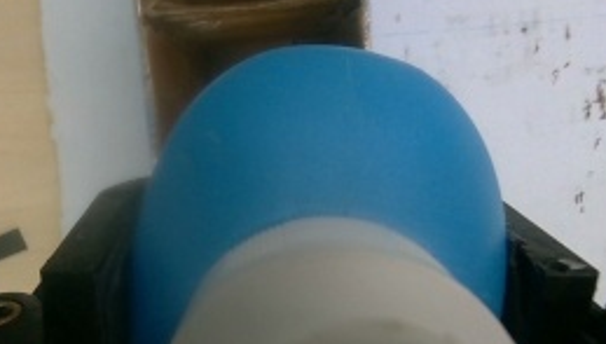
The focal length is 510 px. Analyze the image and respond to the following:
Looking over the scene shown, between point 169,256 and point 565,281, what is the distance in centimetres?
5.8

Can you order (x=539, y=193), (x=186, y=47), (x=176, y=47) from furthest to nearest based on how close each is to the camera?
(x=539, y=193) → (x=186, y=47) → (x=176, y=47)

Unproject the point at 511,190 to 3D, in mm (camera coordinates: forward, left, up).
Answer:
(419, -161, -15)

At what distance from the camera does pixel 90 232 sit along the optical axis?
79 millimetres

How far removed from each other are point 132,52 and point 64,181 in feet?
0.40

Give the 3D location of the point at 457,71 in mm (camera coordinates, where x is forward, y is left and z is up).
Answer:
(405, -116, 76)

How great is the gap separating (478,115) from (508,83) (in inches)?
1.28

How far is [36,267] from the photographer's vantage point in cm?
42.8

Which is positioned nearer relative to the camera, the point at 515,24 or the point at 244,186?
the point at 244,186

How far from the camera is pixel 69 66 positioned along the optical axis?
393 millimetres

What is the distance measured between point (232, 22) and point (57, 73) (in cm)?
19.5

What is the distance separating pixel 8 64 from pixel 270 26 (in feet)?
0.81

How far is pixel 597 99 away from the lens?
1.357 ft

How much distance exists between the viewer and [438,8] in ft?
1.30

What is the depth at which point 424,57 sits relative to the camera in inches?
15.80

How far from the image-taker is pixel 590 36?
407 millimetres

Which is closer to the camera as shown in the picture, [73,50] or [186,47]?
[186,47]

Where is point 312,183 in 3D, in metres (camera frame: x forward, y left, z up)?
(0.074, -0.001, -0.002)

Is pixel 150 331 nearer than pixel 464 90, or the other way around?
pixel 150 331

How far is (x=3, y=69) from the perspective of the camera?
15.67 inches

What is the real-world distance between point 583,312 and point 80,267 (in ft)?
0.24

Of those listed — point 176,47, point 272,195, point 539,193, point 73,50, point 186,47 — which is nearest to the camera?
point 272,195

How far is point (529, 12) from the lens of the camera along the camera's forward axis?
402mm
